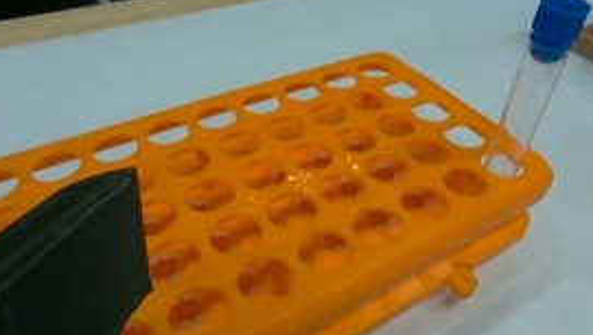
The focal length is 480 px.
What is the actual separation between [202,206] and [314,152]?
0.05 m

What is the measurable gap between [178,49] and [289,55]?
8.4 centimetres

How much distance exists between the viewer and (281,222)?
0.582 feet

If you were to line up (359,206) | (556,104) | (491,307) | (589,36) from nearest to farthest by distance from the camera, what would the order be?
(359,206) → (491,307) → (556,104) → (589,36)

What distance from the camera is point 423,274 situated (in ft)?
0.60

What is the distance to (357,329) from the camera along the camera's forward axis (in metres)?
0.17

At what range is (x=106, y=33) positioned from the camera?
0.38m

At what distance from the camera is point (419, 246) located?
0.540ft

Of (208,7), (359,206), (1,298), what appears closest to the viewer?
(1,298)

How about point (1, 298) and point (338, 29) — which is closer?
point (1, 298)

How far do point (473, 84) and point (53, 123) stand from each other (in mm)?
277

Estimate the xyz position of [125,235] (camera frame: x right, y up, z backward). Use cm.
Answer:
(-2.8, -1.1, -8.1)

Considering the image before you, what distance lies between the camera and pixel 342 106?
0.23 meters

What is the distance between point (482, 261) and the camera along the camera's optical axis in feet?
0.66

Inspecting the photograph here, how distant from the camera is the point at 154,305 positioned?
5.79 inches

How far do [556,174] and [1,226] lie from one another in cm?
27.0

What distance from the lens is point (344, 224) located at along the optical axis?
0.558 ft

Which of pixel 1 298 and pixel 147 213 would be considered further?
pixel 147 213

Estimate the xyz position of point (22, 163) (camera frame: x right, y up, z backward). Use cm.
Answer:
(-10.7, 0.2, -19.5)

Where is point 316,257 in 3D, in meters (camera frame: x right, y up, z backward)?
(0.007, -0.031, -0.164)

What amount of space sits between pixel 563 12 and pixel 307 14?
29.2cm

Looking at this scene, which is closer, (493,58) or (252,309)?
(252,309)

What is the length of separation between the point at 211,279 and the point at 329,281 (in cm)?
3.8
